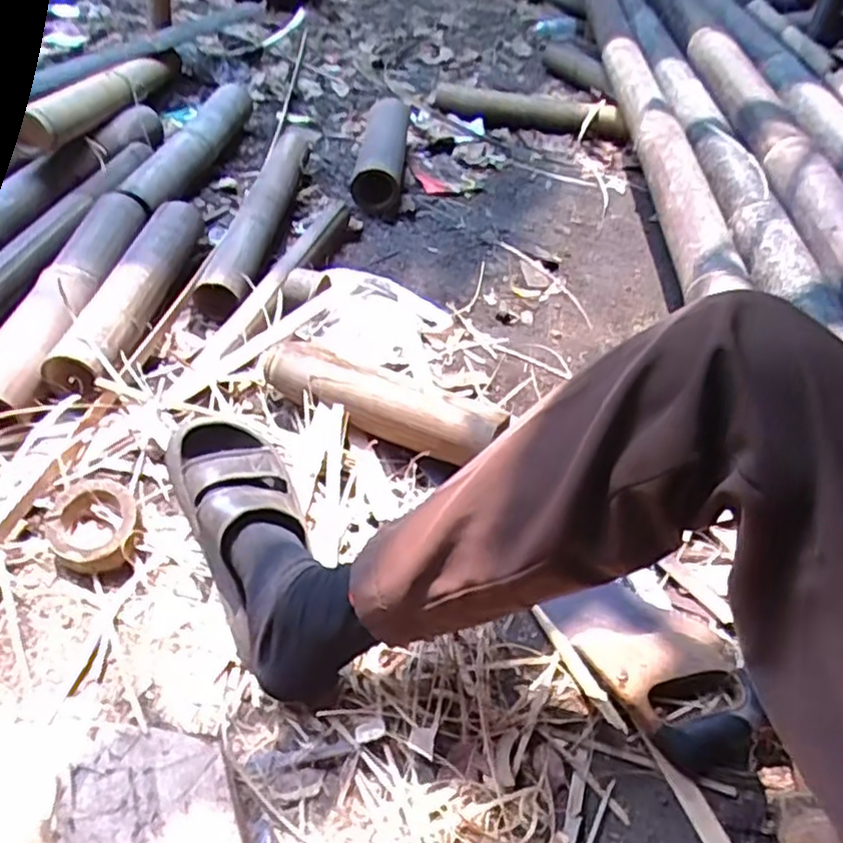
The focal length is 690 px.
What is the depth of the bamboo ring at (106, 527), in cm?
69.7
